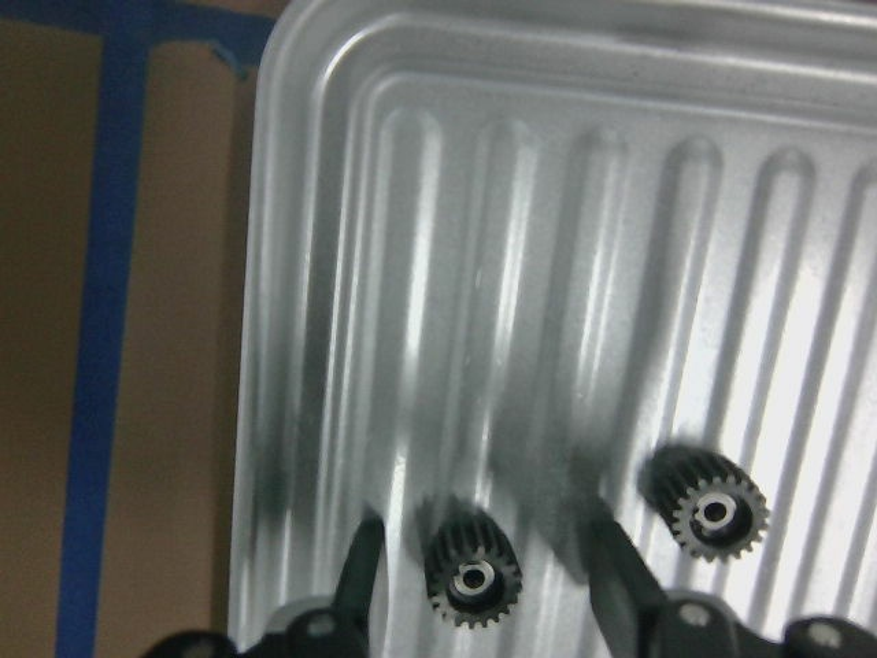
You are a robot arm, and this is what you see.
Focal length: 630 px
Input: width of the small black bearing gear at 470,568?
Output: 0.020 m
